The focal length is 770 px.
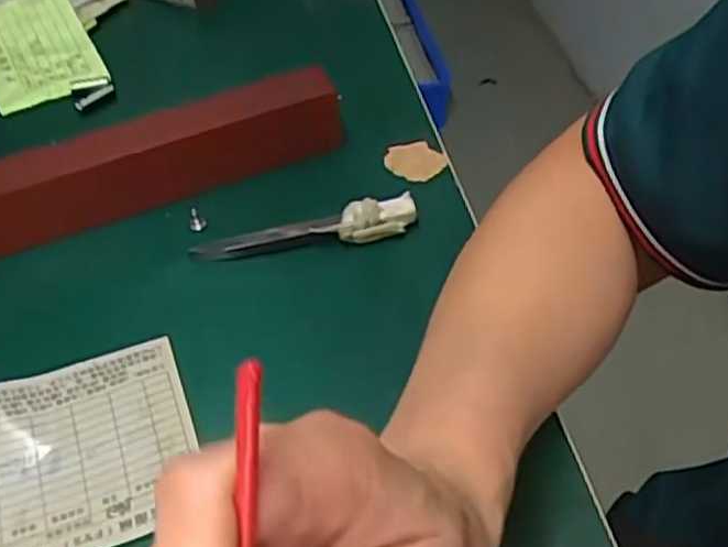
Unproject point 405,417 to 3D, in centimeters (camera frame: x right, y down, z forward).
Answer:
(1.3, 4.7, 24.6)

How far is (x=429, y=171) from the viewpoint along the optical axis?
411 millimetres

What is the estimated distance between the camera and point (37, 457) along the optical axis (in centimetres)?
30.5

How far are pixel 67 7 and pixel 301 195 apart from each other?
216 mm

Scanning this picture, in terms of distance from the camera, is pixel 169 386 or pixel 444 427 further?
pixel 169 386

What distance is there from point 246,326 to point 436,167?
0.427 feet

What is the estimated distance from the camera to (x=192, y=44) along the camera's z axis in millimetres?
542

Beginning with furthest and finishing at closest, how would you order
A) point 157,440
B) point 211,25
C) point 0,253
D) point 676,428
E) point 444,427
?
point 211,25 > point 676,428 > point 0,253 > point 157,440 > point 444,427

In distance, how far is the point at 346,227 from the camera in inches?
14.42

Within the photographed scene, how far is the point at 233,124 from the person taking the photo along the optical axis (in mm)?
380

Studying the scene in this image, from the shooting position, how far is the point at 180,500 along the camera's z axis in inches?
5.26

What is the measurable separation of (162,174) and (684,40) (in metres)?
0.239

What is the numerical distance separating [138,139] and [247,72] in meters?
0.228

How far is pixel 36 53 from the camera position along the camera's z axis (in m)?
0.482

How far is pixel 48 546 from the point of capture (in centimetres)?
28.0

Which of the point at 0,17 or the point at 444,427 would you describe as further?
the point at 0,17

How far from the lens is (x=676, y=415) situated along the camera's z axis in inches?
18.85

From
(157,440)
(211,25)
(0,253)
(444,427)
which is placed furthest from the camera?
(211,25)

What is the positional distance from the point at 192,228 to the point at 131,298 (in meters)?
0.047

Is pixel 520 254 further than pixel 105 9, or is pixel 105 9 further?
pixel 105 9

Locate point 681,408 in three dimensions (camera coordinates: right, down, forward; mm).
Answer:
(196, 84, 478)

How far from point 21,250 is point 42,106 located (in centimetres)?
11.3

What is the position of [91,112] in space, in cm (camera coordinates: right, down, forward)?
(-15.9, -9.3, 45.2)
